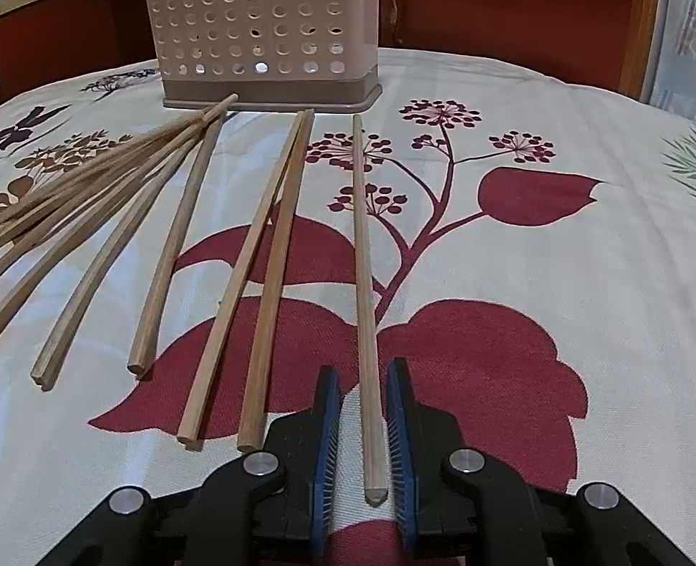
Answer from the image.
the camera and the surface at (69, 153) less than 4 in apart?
no
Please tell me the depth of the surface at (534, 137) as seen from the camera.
10.3 in
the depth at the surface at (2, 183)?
10.4 in
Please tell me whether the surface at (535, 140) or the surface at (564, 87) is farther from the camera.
the surface at (564, 87)
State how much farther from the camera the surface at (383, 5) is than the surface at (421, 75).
7.7 in
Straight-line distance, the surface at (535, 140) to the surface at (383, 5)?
17.3 in
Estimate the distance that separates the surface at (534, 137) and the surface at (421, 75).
5.8 in
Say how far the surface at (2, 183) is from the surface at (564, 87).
19.8 in
